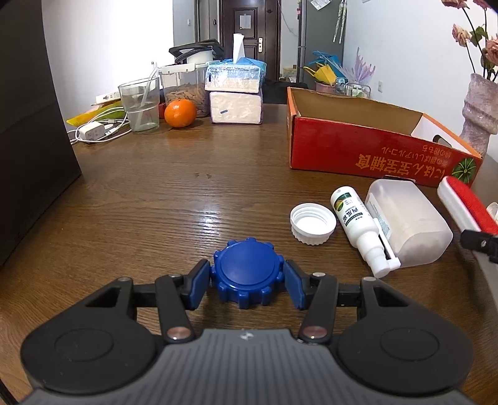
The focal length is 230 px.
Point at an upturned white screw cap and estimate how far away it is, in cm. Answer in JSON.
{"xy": [312, 222], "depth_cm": 20.0}
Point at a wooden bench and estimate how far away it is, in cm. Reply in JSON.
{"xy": [186, 199], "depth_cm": 24.8}
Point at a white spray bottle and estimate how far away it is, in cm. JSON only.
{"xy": [357, 224], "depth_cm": 17.9}
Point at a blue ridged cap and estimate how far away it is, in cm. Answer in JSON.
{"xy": [247, 272], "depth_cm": 14.5}
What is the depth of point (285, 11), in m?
3.178
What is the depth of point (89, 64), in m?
2.099
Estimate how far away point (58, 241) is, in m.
0.193
